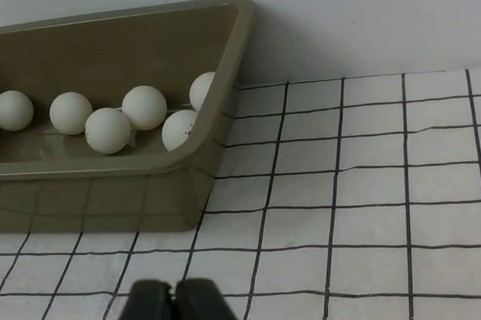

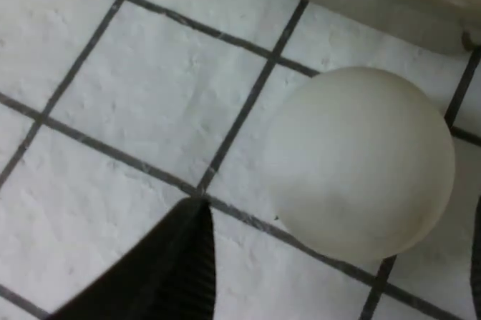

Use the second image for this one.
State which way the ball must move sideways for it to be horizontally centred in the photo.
left
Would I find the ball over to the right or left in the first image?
left
